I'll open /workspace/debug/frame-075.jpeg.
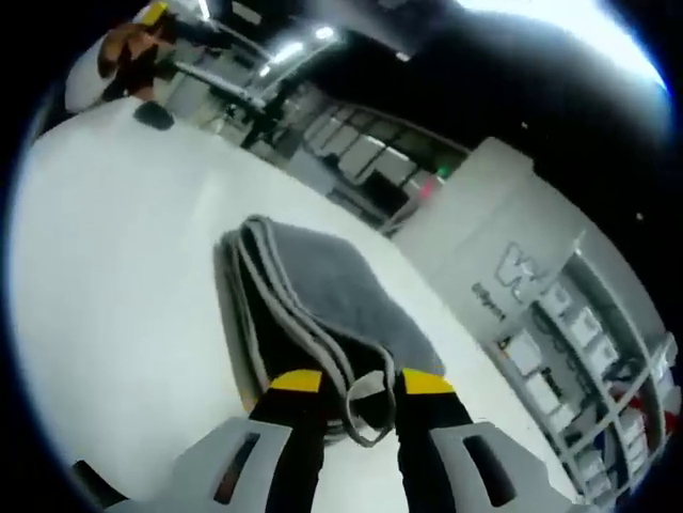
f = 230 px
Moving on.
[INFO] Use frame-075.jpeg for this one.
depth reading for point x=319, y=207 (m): 0.57
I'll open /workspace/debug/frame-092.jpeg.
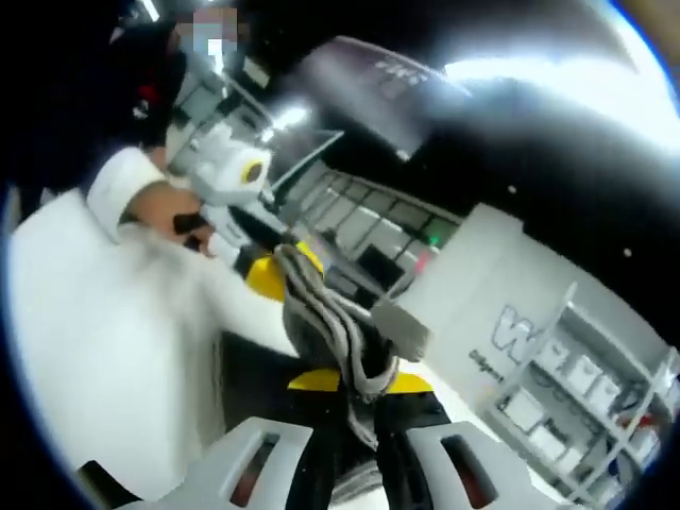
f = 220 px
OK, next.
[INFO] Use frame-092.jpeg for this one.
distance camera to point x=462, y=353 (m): 2.21
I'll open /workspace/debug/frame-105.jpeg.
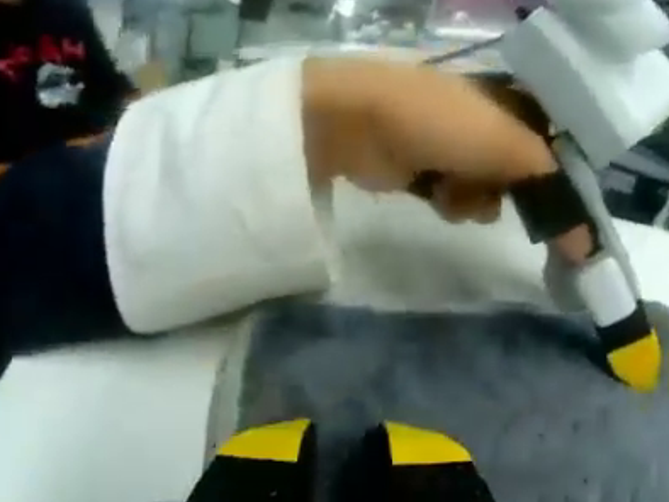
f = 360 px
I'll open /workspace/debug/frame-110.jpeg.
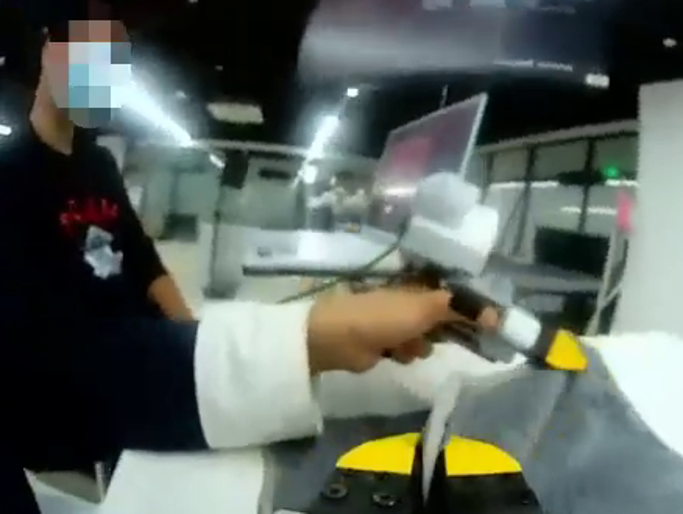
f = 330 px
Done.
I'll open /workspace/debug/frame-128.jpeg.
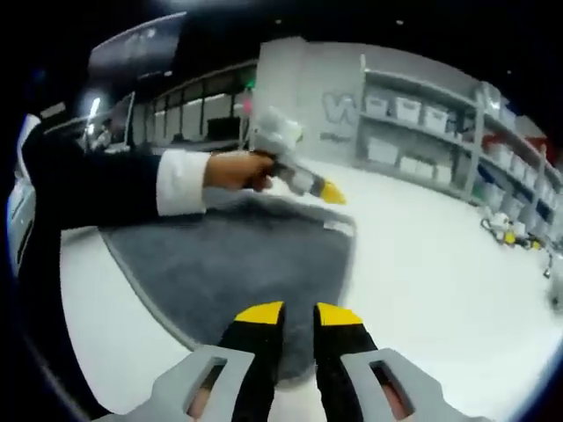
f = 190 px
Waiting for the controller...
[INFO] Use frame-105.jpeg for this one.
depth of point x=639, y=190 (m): 1.65
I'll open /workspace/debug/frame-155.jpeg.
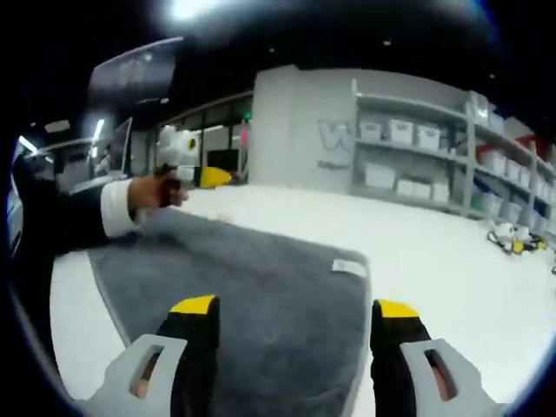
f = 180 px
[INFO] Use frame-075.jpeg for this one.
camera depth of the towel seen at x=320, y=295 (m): 0.16
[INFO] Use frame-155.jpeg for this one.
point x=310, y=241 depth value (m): 0.38
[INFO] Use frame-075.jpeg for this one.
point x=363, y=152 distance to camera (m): 4.17
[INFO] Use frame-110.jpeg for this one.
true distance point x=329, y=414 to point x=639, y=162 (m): 2.87
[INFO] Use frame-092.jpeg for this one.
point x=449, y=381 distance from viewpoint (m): 2.13
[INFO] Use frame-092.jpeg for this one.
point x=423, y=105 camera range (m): 0.50
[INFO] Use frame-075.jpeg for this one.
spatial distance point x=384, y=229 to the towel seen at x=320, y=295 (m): 2.70
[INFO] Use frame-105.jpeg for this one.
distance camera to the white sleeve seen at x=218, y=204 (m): 0.13
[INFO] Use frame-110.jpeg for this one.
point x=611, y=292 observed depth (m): 1.91
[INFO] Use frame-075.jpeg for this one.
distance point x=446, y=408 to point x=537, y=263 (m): 2.65
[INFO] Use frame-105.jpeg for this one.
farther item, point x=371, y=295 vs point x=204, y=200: point x=371, y=295
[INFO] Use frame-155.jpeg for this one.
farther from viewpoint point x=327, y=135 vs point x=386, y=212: point x=327, y=135
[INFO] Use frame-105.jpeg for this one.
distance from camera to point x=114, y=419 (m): 0.11
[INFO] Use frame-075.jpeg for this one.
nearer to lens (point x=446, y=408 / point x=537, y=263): point x=446, y=408
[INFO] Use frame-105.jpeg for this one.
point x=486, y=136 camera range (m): 0.14
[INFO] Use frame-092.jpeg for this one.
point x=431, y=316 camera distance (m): 2.48
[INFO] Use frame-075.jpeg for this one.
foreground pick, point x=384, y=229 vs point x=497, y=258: point x=497, y=258
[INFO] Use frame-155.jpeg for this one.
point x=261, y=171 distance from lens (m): 2.84
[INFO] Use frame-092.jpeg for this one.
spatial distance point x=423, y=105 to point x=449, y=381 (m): 2.56
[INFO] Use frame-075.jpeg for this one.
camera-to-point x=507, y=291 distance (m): 2.04
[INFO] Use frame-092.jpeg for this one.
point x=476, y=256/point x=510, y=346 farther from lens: point x=476, y=256
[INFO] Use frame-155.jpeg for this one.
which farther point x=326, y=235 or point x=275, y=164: point x=275, y=164
